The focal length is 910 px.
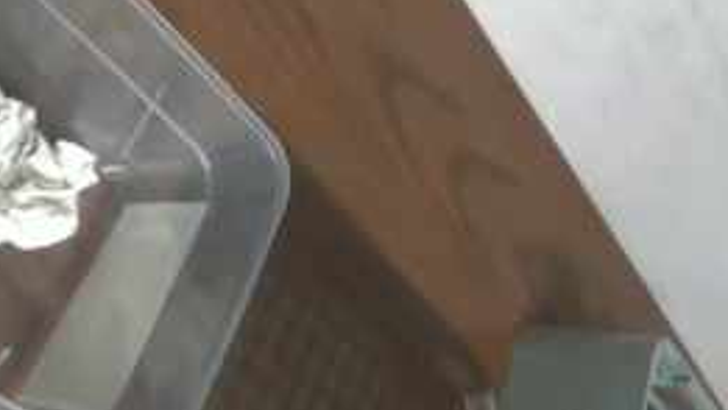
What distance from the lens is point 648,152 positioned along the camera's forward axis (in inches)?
27.53

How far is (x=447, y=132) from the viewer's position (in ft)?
1.984

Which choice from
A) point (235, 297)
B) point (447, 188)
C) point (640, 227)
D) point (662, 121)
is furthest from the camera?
point (640, 227)

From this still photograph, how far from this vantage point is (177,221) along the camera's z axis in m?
0.348

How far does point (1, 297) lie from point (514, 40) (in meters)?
0.422

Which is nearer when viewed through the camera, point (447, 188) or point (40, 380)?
point (40, 380)

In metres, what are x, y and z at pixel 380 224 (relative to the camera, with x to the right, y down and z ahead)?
(0.009, 0.012, 0.539)

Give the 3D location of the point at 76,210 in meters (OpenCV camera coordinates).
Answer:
(-0.114, 0.002, 0.353)

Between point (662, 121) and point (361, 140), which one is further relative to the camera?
point (662, 121)

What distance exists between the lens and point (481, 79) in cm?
64.2

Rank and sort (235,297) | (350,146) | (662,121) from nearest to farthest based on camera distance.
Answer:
(235,297), (350,146), (662,121)

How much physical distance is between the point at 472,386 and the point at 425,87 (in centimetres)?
19.7

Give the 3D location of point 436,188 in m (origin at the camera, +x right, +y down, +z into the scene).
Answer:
(0.045, -0.010, 0.588)

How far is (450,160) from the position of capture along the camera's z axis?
0.606 metres

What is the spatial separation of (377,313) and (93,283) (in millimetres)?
210

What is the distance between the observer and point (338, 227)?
505mm

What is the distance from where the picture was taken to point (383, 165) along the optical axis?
1.791 feet

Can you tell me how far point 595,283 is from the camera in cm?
77.0

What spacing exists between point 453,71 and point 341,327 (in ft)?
0.677

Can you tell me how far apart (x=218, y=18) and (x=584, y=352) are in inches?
13.44

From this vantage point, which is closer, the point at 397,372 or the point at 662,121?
the point at 397,372

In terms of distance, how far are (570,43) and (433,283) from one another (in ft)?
0.641

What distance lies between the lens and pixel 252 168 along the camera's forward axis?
330 millimetres
